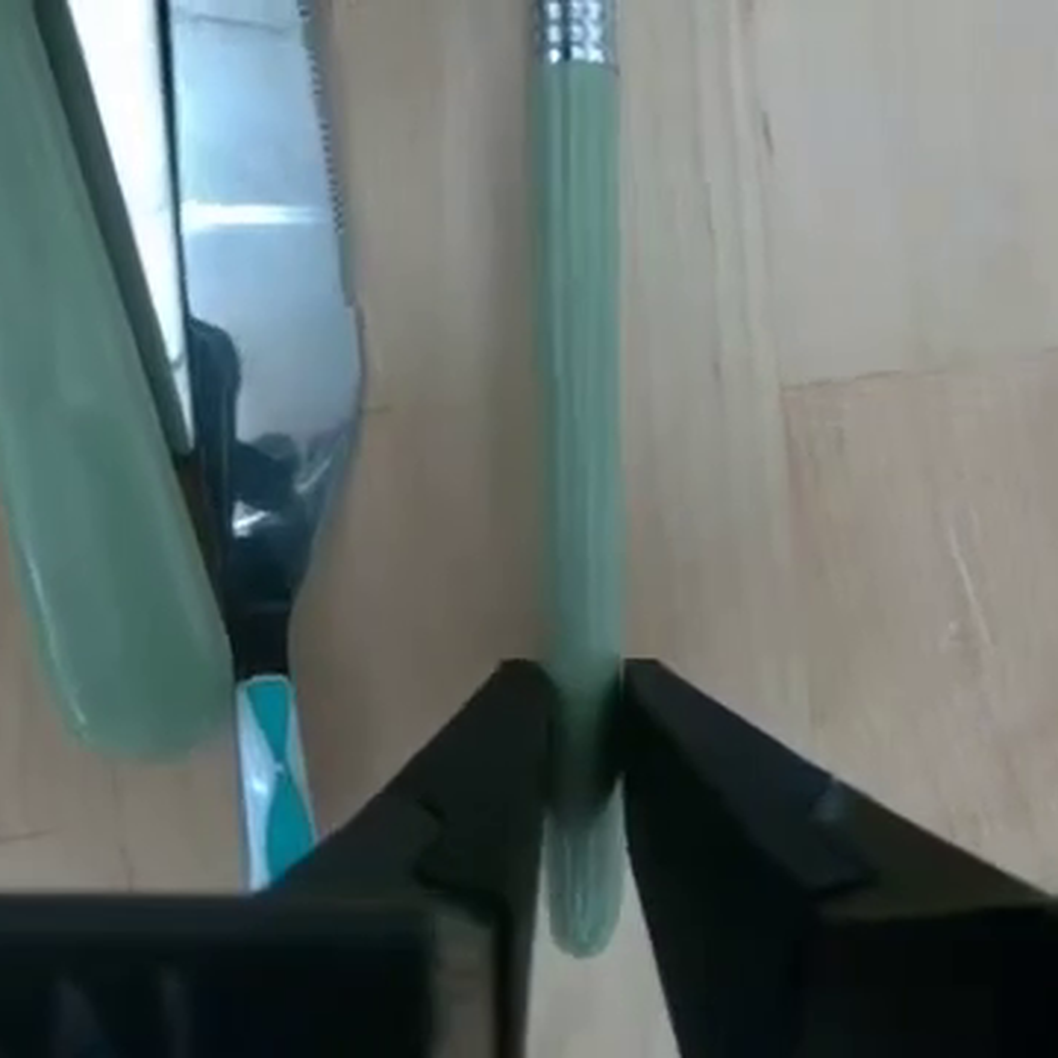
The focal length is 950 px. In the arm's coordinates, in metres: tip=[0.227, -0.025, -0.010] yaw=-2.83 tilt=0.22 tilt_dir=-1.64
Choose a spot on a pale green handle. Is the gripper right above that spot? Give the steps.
Pale green handle: at (574, 559)
Going straight down, the gripper lands at: (574, 694)
Offset right in the image ≈ -0.002 m
Offset up in the image ≈ 0.016 m
Image right, in the arm's axes = (cos(yaw), sin(yaw)) = (cos(-2.83), sin(-2.83)) = (-0.952, -0.307)
Image up, in the arm's axes = (-sin(yaw), cos(yaw)) = (0.307, -0.952)
Move = offset right × image right + offset up × image up = -0.002 × (-0.952, -0.307) + 0.016 × (0.307, -0.952) = (0.007, -0.015) m
New position = tip + move = (0.227, -0.025) + (0.007, -0.015) = (0.234, -0.040) m
Length of the move = √(0.007² + (-0.015)²) = 0.017 m
Lined up (within 0.02 m)? 0.017 < 0.02, so yes
